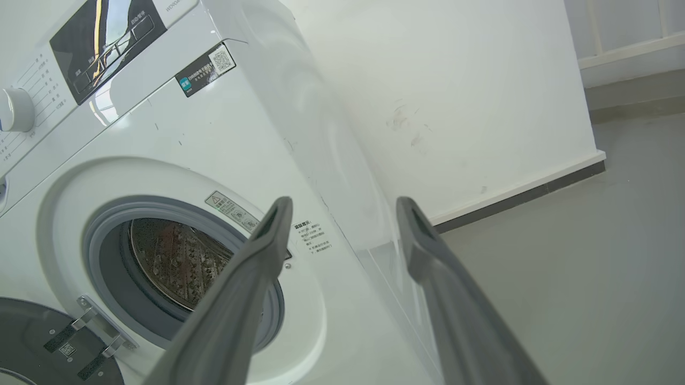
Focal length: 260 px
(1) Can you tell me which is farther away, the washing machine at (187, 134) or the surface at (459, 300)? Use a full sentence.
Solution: Comparing how far the washing machine at (187, 134) and the surface at (459, 300) are from the camera, the farther is the washing machine at (187, 134).
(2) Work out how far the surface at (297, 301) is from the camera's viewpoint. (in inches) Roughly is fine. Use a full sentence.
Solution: The range from the camera to the surface at (297, 301) is 16 in.
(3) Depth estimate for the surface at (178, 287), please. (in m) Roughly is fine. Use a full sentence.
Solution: Seen from the camera, the surface at (178, 287) lies at a depth of 0.58 m.
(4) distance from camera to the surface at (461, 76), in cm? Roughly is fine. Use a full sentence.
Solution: The range from the camera to the surface at (461, 76) is 80 cm.
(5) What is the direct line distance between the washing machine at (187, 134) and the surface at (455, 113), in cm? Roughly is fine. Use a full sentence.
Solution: Going straight from the washing machine at (187, 134) to the surface at (455, 113) covers 79 cm.
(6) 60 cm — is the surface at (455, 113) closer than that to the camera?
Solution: No
